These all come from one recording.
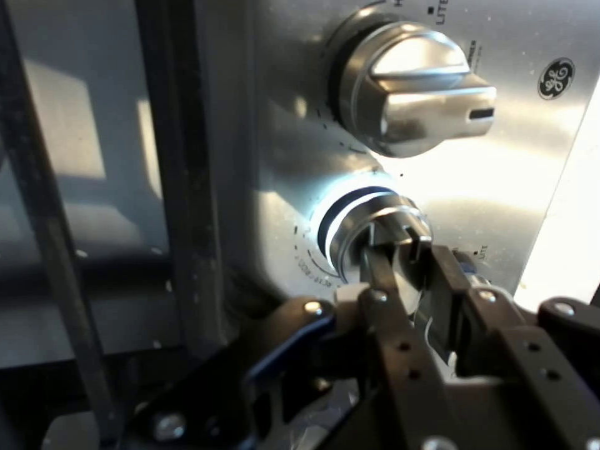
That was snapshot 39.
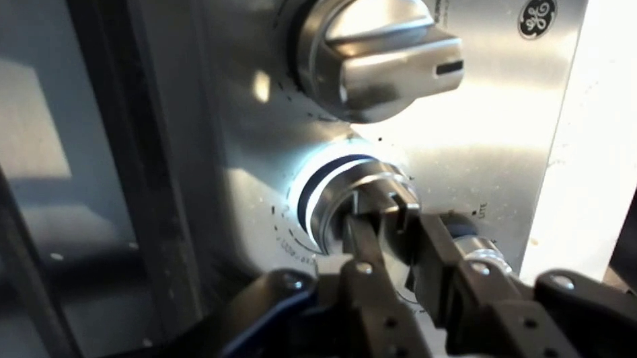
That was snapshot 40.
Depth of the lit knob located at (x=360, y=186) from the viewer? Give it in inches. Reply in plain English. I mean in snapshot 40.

Close to 6.9 inches.

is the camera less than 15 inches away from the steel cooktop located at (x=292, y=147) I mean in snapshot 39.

yes

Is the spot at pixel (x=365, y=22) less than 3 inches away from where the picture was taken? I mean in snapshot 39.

no

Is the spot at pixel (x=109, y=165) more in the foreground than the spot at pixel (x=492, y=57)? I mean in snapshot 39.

no

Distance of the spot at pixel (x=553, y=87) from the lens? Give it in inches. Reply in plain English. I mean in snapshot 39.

Close to 7.2 inches.

